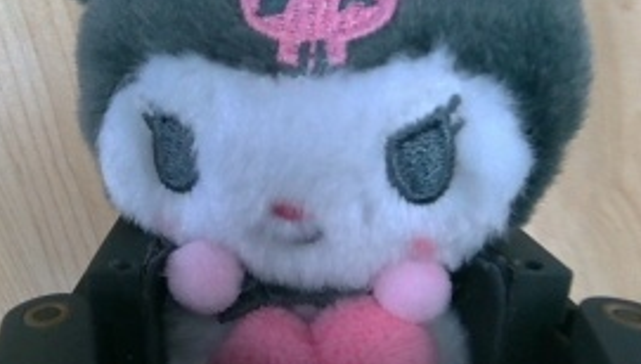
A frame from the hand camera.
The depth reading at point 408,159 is 7.0 cm.
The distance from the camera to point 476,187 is 7.3 cm.
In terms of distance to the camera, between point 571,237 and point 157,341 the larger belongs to point 571,237.
